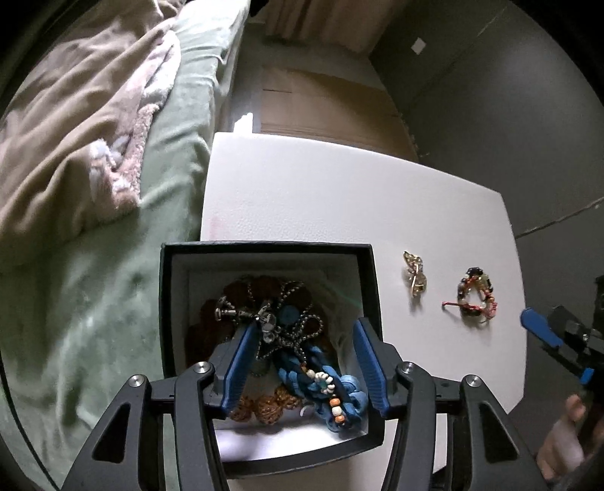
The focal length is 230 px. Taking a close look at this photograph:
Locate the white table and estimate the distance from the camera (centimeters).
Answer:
[321, 196], 18.4 centimeters

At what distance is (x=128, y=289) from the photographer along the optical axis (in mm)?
131

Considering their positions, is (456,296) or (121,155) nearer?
(121,155)

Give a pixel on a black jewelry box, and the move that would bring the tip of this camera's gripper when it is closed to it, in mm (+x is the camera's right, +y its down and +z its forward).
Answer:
(372,271), offset (36, -30, -15)

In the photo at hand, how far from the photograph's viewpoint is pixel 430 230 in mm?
211

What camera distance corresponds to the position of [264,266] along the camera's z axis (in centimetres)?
13.2

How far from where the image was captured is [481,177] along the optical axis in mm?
590

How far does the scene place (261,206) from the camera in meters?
0.17

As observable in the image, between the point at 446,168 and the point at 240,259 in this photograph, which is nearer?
the point at 240,259

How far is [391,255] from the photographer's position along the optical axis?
0.622 ft

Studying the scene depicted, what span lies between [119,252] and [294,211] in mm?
139

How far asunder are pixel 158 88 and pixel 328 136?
724 mm

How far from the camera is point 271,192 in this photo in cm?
17.3

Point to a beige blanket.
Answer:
[76, 124]

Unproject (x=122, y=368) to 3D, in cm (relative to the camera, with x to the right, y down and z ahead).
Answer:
(-12.8, 7.5, 11.5)

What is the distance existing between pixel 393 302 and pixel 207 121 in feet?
0.85

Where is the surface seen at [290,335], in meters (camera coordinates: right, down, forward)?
(-0.008, 0.043, 0.131)

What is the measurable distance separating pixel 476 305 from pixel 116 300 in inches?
13.61

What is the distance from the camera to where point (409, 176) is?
0.22m

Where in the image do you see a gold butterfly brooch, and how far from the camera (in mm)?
(415, 280), 187 mm

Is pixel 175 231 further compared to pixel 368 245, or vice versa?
pixel 175 231
